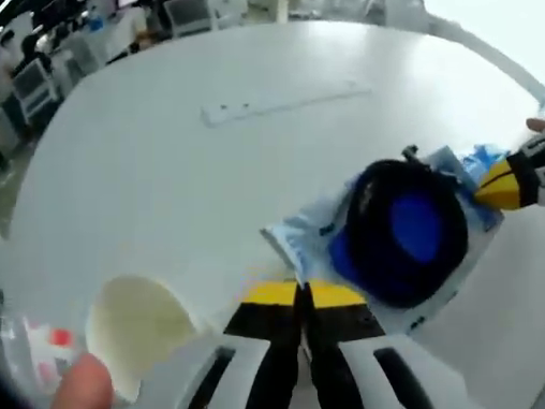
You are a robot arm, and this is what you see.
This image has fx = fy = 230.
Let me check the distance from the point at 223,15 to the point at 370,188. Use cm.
About 245.4 cm.

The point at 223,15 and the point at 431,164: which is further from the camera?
The point at 223,15.

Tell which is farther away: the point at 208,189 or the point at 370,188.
The point at 208,189.

